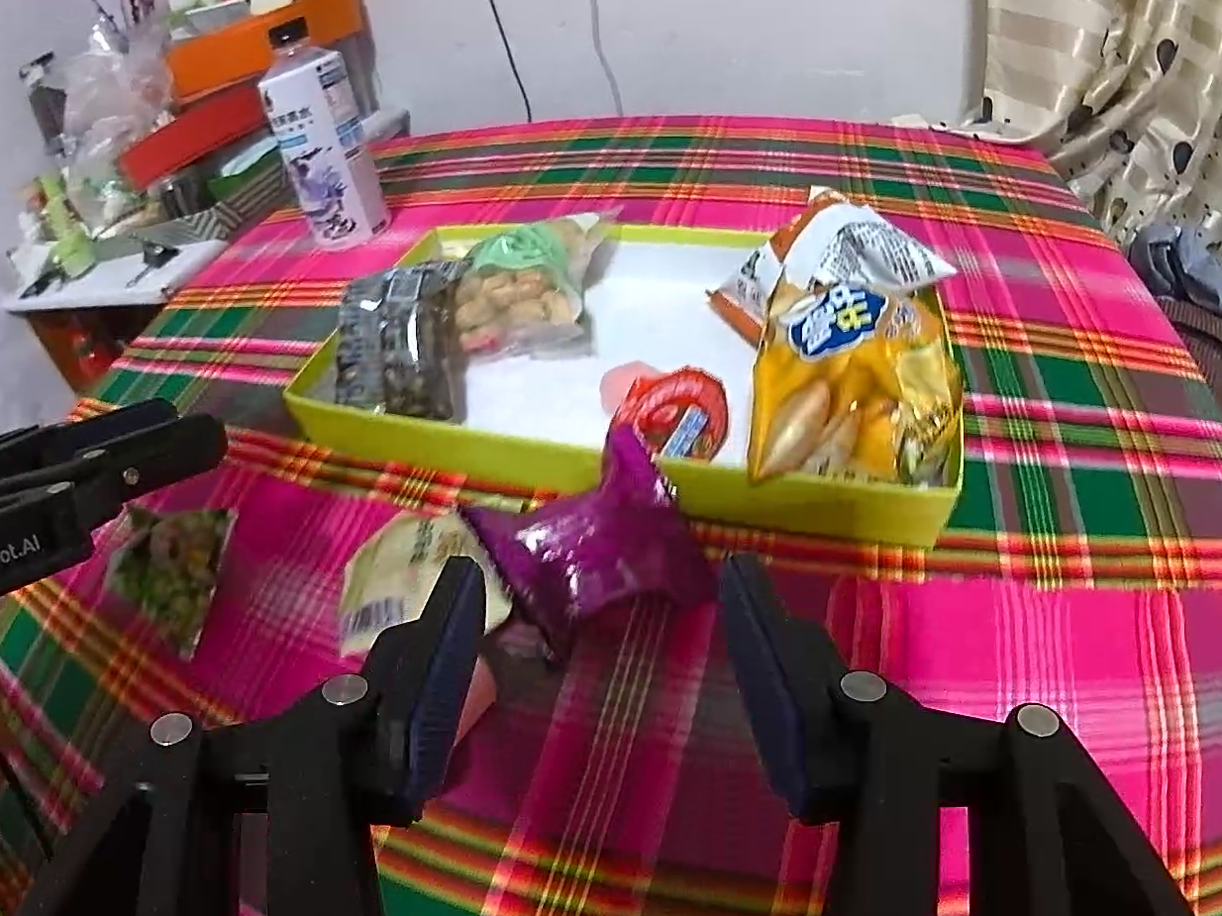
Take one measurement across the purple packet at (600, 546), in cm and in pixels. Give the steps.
True size ≈ 5.8 cm
Edge pixels: (510, 594), (677, 506)
Size in the image = √((677 - 510)² + (594 - 506)²) = 189 px
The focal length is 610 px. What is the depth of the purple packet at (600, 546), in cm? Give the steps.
Depth = focal length · true size / size in the image = 610 · 5.8 / 189 = 18.7 cm
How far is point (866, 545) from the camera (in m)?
0.20
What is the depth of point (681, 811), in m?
0.14
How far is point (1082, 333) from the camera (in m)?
0.26
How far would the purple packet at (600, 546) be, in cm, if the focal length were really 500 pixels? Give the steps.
Depth = focal length · true size / size in the image = 500 · 5.8 / 189 = 15.3 cm
